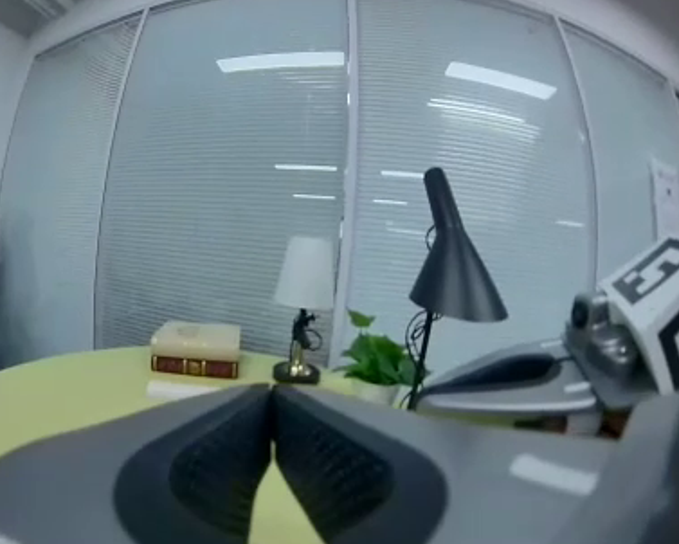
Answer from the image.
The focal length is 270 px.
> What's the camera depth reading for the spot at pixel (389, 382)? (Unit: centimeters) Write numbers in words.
Fifty-four centimetres
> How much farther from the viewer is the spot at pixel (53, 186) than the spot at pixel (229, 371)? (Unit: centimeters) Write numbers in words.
Twenty-seven centimetres
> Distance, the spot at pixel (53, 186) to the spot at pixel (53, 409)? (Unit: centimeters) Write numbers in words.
One hundred thirty-nine centimetres
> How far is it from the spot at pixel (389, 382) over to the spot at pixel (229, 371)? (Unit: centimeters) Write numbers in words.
Thirty-eight centimetres
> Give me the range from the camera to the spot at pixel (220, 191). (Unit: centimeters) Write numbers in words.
Ninety-five centimetres
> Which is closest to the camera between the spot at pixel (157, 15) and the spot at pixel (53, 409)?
The spot at pixel (53, 409)
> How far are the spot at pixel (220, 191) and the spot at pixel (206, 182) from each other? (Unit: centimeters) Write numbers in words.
Eight centimetres
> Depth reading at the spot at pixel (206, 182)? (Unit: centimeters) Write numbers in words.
Ninety-four centimetres
